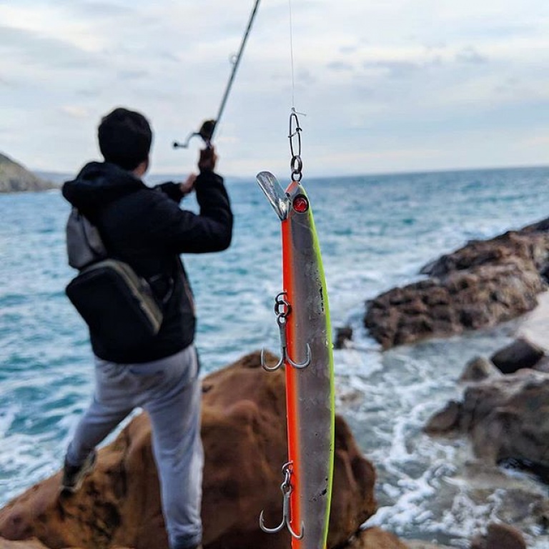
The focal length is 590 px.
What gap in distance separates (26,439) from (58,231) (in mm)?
29992

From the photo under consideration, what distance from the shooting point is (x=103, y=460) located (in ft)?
12.5

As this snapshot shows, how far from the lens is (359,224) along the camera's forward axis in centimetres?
3322

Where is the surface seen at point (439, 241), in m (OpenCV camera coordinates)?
(6.66, -1.34, 24.05)

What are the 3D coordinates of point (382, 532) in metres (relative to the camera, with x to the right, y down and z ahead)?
(0.71, 1.69, 3.89)

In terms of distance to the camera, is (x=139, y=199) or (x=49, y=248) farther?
(x=49, y=248)

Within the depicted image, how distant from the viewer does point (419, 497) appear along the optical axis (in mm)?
4984

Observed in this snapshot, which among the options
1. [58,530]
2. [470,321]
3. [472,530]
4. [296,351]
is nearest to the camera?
[296,351]

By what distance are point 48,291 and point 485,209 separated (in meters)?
29.3

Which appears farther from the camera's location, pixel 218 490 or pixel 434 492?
pixel 434 492

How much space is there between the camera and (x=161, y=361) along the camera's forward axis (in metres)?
2.72

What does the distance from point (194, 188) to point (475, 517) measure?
3415 mm

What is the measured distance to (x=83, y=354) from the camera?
10.3 metres

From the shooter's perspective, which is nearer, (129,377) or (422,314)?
(129,377)

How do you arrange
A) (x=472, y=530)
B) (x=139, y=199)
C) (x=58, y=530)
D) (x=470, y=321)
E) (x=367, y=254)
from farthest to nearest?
1. (x=367, y=254)
2. (x=470, y=321)
3. (x=472, y=530)
4. (x=58, y=530)
5. (x=139, y=199)

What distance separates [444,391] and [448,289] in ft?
13.2

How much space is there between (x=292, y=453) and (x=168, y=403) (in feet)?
3.34

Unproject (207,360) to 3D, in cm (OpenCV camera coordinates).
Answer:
(-112, 144, 993)

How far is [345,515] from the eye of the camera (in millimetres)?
3807

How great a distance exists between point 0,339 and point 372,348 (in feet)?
23.1

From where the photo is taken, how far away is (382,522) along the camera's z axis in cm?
471

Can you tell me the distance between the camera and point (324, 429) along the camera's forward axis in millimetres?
1912

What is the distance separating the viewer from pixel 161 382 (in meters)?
2.76
